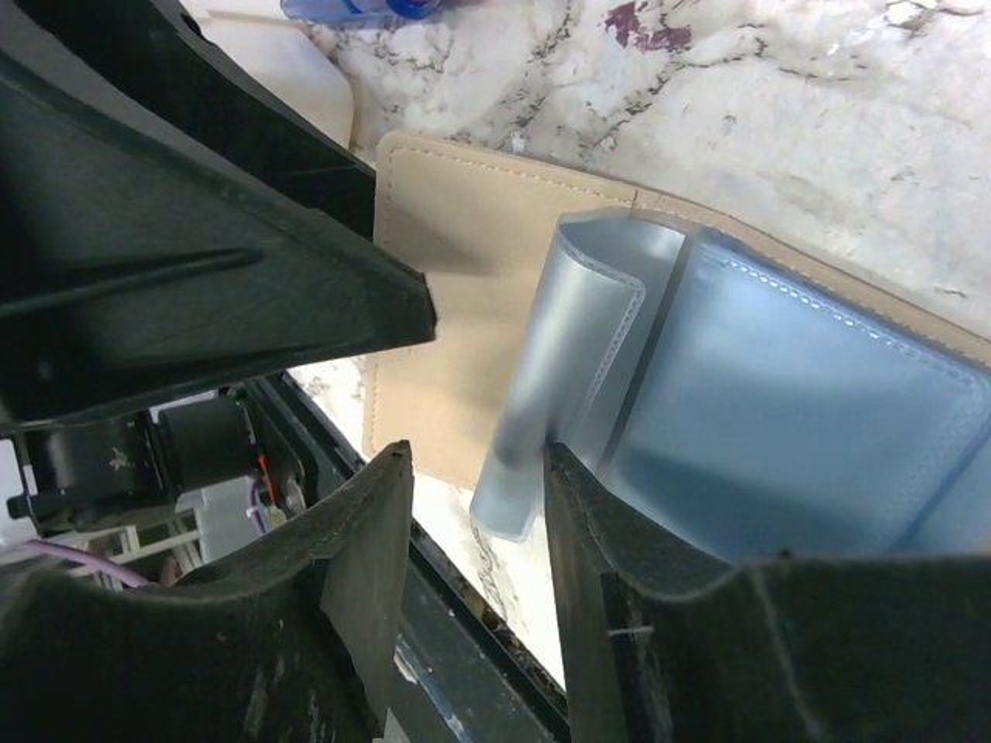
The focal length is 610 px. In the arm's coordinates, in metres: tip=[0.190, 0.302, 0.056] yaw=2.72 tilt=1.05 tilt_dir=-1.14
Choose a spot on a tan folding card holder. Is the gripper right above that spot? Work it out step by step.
Tan folding card holder: pixel (469, 215)
Where the gripper would land: (492, 450)
Error right in the image: about -0.006 m
Error up in the image: about 0.057 m
Image right, in the arm's axes = (cos(yaw), sin(yaw)) = (cos(2.72), sin(2.72)) = (-0.912, 0.409)
Image up, in the arm's axes = (-sin(yaw), cos(yaw)) = (-0.409, -0.912)
Move = error right * image right + error up * image up = -0.006 * (-0.912, 0.409) + 0.057 * (-0.409, -0.912) = (-0.018, -0.054) m
New position = tip + move = (0.190, 0.302) + (-0.018, -0.054) = (0.172, 0.248) m
Length of the move = sqrt((-0.018)^2 + (-0.054)^2) = 0.057 m
Lined up (within 0.02 m)? 0.057 >= 0.02, so no
